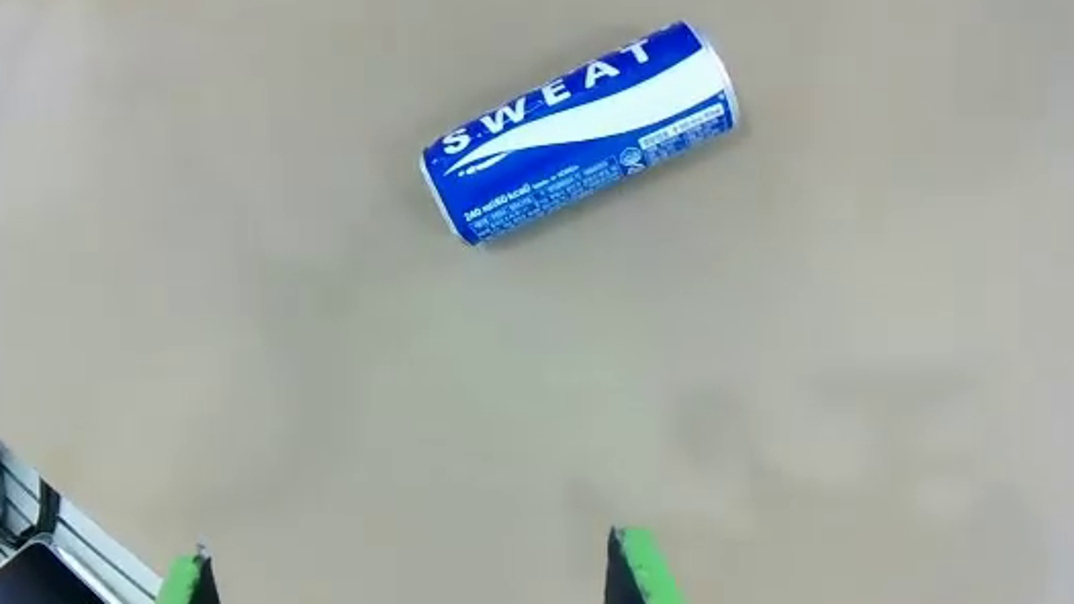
1. Looking at this photo, what's the depth of the can @ 577,132?
[A] 14 cm [B] 28 cm [C] 58 cm
B
2. Teleop here, how wide is the can @ 577,132 so I can set the jaws?
[A] 2 cm [B] 5 cm
B
